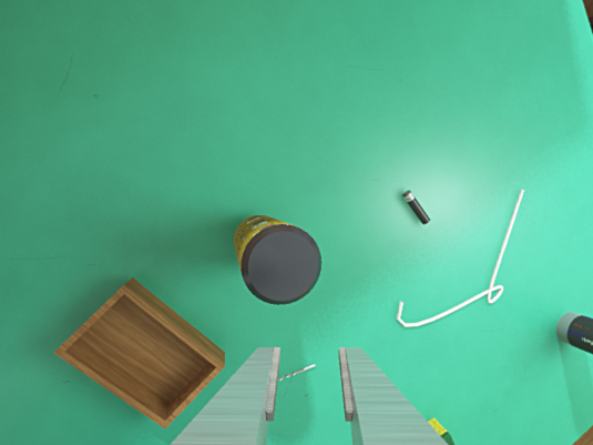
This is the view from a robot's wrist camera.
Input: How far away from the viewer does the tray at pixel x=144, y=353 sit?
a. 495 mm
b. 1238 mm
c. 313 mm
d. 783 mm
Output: c
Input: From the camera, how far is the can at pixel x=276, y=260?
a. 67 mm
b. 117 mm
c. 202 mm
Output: c
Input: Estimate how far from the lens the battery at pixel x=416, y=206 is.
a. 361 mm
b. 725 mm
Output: a
